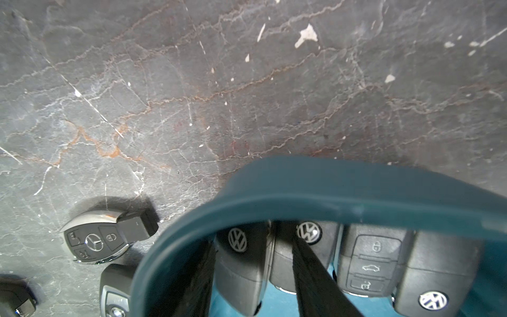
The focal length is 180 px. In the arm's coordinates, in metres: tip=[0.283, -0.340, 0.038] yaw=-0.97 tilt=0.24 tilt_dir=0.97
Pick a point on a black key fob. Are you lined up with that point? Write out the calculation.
Black key fob: at (237, 260)
Where the gripper would land: (252, 252)
Gap right in the image ≈ -0.009 m
Gap up in the image ≈ -0.004 m
Image right, in the arm's axes = (cos(yaw), sin(yaw)) = (cos(-0.97), sin(-0.97)) = (0.565, -0.825)
Image up, in the arm's axes = (-sin(yaw), cos(yaw)) = (0.825, 0.565)
Move = gap right × image right + gap up × image up = -0.009 × (0.565, -0.825) + (-0.004) × (0.825, 0.565) = (-0.008, 0.005) m
New position = tip + move = (0.283, -0.340) + (-0.008, 0.005) = (0.275, -0.335) m
Length of the move = √((-0.008)² + 0.005²) = 0.009 m
Lined up (within 0.02 m)? 0.009 < 0.02, so yes
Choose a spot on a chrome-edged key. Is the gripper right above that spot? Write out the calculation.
Chrome-edged key: at (94, 243)
Where the gripper would land: (252, 252)
Gap right in the image ≈ -0.109 m
Gap up in the image ≈ -0.012 m (measured in the arm's xy plane; from this camera angle, the point appears above the landing spot)
Image right, in the arm's axes = (cos(yaw), sin(yaw)) = (cos(-0.97), sin(-0.97)) = (0.565, -0.825)
Image up, in the arm's axes = (-sin(yaw), cos(yaw)) = (0.825, 0.565)
Move = gap right × image right + gap up × image up = -0.109 × (0.565, -0.825) + (-0.012) × (0.825, 0.565) = (-0.071, 0.083) m
New position = tip + move = (0.283, -0.340) + (-0.071, 0.083) = (0.212, -0.257) m
Length of the move = √((-0.071)² + 0.083²) = 0.109 m
Lined up (within 0.02 m)? 0.109 ≥ 0.02, so no
